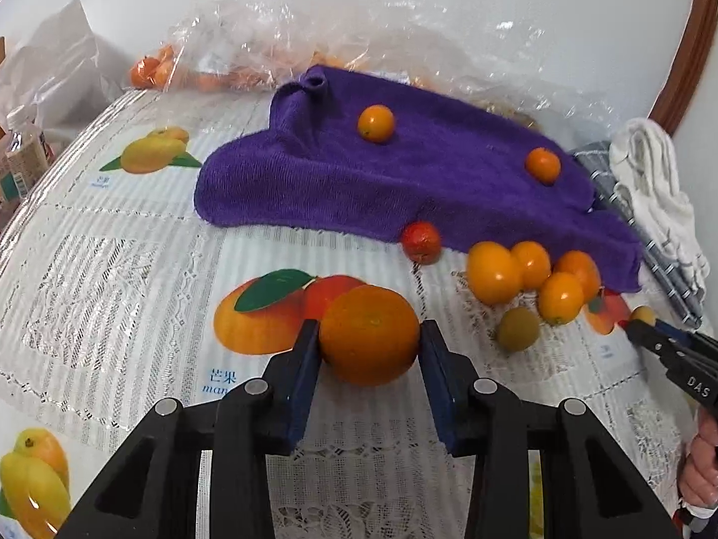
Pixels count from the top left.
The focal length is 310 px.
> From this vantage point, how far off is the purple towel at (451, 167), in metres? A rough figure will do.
0.26 metres.
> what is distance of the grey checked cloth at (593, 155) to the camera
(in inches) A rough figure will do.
14 inches.
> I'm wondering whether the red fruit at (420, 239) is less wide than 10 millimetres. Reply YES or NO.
NO.
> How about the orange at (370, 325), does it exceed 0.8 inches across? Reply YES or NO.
YES.
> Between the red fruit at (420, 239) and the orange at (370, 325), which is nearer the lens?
The orange.
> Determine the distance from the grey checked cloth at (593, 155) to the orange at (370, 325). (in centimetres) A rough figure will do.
46 centimetres.
